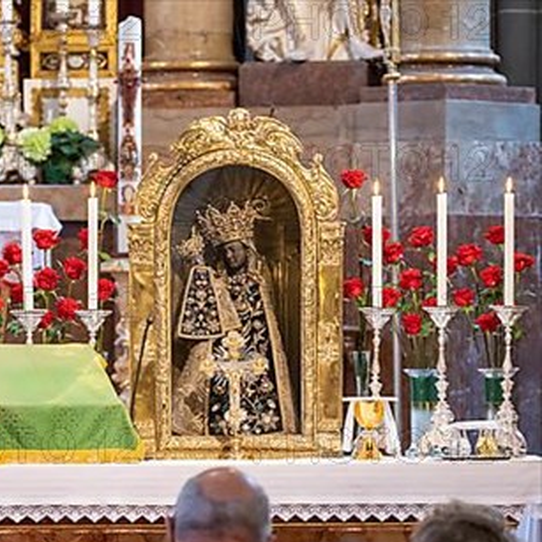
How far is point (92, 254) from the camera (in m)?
11.67
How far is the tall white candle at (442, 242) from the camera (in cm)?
1164.2
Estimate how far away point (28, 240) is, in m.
11.54
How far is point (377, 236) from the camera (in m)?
11.61
